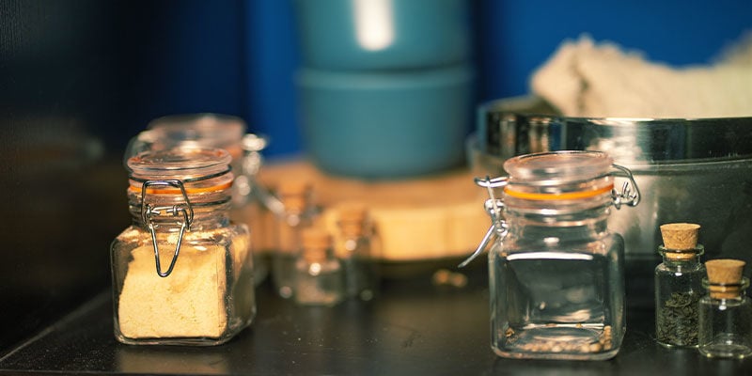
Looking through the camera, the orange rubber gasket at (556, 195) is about 0.609m away.
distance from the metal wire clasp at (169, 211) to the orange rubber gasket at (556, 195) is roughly 0.166m
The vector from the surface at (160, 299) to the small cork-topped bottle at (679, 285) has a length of 0.219m.
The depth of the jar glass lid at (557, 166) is 0.611m.
